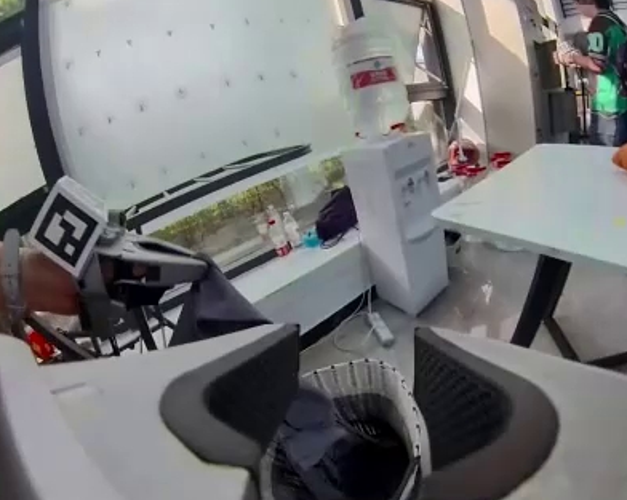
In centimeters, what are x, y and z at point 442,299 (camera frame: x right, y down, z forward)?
(65.3, 27.4, 114.4)

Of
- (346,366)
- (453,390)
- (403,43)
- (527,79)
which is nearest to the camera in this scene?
(453,390)

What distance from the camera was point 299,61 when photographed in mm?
1099

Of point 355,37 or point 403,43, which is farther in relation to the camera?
point 403,43

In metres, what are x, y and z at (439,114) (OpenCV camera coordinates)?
(1.087, -1.197, 1.743)

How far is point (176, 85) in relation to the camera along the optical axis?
908 mm

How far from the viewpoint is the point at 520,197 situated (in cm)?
34.6

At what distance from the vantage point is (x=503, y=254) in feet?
3.971

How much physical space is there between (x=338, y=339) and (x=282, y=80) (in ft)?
4.456

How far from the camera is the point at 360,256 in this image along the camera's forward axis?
3.963 feet

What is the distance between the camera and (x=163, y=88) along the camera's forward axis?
890mm

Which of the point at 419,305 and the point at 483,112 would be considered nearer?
the point at 419,305

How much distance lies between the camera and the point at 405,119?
818 millimetres

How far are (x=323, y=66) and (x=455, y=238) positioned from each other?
1249 mm

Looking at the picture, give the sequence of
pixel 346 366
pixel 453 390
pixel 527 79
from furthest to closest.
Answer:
pixel 527 79 → pixel 346 366 → pixel 453 390

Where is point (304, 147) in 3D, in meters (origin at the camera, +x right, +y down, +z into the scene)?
(-0.025, -0.228, 0.517)

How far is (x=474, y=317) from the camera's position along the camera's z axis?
3.193ft

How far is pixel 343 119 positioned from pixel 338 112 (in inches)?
1.96

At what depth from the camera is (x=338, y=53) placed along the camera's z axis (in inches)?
28.32

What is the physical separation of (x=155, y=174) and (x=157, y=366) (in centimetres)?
120.8

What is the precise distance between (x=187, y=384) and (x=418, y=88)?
6.507ft

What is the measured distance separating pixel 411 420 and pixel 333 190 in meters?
1.248

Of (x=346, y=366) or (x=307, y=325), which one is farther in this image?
(x=307, y=325)
